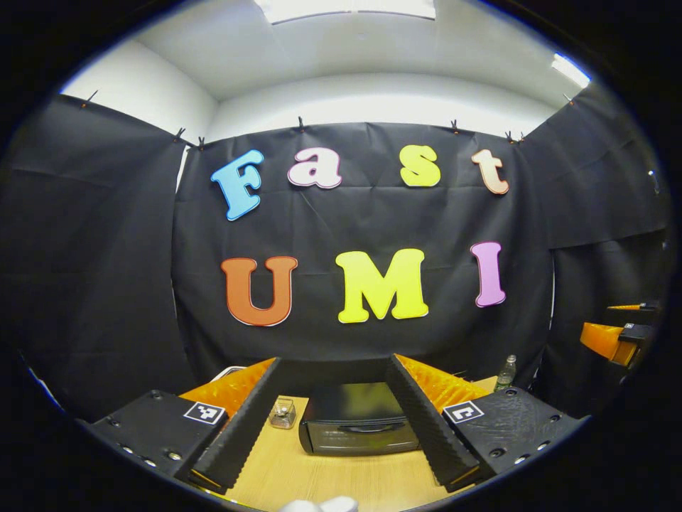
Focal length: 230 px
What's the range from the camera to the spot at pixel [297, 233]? 81.0 cm
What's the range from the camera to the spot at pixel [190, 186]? 81.2 cm
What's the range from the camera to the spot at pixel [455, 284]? 74.9 cm
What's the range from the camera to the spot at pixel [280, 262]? 78.8 cm
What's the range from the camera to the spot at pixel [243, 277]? 77.9 cm
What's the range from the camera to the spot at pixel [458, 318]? 72.0 cm
